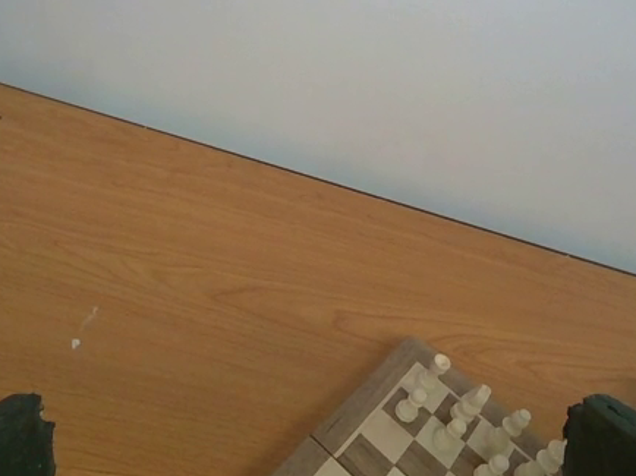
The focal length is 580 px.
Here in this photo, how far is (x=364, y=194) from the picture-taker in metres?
0.663

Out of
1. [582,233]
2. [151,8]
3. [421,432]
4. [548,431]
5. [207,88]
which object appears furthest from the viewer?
[582,233]

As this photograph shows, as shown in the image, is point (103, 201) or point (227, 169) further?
point (227, 169)

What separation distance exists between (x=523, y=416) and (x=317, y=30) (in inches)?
15.49

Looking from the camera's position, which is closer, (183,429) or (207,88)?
(183,429)

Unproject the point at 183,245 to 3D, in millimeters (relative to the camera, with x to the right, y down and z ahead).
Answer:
(-120, 6, 509)

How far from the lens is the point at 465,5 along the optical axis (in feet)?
1.772

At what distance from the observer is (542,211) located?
703 mm

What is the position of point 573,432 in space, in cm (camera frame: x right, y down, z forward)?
(4.1, 3.1, 9.4)

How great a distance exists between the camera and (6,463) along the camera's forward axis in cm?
8.0

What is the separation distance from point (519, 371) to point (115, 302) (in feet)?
1.195

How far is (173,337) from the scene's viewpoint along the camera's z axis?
436 mm

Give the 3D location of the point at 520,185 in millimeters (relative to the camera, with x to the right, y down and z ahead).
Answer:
(239, -62, 679)

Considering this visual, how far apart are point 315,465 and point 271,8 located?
0.412 m

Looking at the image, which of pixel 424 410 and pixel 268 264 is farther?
pixel 268 264

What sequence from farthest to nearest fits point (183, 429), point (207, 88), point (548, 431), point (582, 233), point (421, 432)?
point (582, 233) > point (207, 88) > point (548, 431) > point (421, 432) > point (183, 429)

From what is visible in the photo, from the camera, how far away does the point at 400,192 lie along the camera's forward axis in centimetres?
69.3

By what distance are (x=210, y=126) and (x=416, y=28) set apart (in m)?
0.247

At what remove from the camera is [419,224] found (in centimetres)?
65.4

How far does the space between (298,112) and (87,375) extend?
358 mm

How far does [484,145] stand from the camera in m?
0.643

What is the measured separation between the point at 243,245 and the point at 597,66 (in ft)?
1.295

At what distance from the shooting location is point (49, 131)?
0.558m
